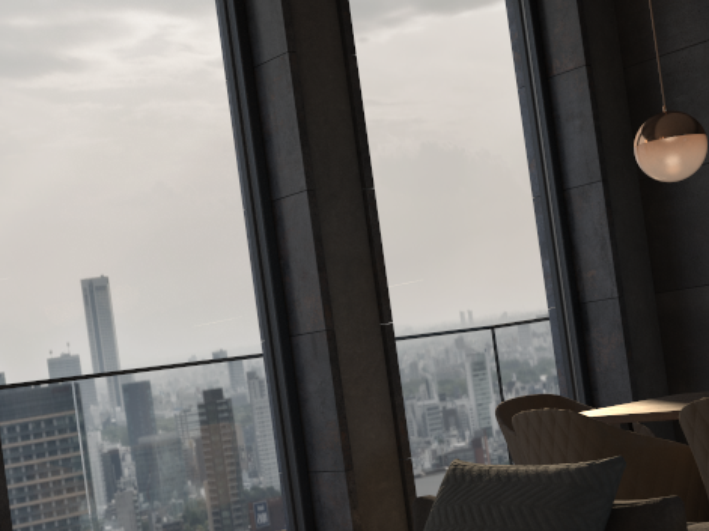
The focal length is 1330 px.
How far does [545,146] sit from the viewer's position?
7.10 m

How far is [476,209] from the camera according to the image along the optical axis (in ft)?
22.1

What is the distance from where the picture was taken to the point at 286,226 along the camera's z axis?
579cm

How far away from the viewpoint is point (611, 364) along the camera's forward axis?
6912 millimetres

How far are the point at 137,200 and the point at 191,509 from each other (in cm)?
130

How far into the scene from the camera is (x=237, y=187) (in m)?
5.82

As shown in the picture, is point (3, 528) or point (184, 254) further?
point (184, 254)

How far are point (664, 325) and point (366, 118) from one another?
1.99m

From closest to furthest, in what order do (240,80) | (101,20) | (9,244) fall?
(9,244) < (101,20) < (240,80)

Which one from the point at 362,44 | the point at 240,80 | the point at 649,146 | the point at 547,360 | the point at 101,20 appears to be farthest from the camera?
the point at 547,360

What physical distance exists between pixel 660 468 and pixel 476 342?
2.74 metres

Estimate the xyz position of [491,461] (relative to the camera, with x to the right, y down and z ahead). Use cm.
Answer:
(67, 96, 655)

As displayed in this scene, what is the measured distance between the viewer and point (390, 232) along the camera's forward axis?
6344mm

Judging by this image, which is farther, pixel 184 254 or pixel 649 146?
pixel 184 254

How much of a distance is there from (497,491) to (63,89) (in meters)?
3.08

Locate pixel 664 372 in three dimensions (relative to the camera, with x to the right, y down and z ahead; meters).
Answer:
(1.62, 0.56, 7.06)

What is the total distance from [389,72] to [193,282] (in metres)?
1.58

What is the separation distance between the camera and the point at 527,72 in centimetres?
711

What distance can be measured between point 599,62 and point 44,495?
12.3 ft

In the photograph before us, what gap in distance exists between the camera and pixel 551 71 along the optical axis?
23.4ft

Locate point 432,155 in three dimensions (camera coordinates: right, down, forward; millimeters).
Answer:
(379, -533, 6593)

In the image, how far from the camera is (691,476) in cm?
392

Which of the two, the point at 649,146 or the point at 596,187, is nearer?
the point at 649,146
